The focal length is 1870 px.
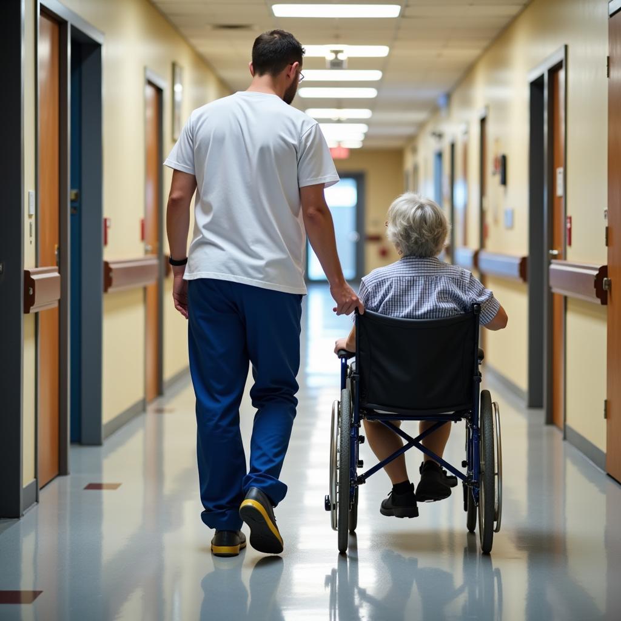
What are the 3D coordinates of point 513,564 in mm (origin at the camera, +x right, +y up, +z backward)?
(653, -819, -6033)

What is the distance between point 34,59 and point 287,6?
572 centimetres

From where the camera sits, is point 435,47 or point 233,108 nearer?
point 233,108

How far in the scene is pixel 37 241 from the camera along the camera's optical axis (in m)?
7.81

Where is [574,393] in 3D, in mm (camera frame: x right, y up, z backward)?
(1436, -451, -10214)

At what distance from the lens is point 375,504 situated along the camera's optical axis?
24.7 ft

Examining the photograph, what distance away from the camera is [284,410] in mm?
6157

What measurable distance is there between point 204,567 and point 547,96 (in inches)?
256

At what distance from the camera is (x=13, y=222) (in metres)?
7.14

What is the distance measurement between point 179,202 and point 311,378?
888 cm

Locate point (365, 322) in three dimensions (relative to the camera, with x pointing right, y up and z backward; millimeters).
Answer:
(174, -39, -5865)

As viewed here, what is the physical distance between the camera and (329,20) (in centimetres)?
1414

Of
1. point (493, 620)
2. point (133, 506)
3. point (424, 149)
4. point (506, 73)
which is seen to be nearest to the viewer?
point (493, 620)

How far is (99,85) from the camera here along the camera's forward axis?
33.5 ft

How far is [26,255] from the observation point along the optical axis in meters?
7.50

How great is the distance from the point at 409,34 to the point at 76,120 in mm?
5562

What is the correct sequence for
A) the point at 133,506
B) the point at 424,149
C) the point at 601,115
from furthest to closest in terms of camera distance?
the point at 424,149, the point at 601,115, the point at 133,506

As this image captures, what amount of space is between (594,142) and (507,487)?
210 centimetres

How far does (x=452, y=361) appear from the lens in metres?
5.89

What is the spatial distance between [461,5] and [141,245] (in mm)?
2813

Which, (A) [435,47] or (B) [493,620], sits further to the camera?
(A) [435,47]

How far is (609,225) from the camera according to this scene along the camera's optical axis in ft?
28.4
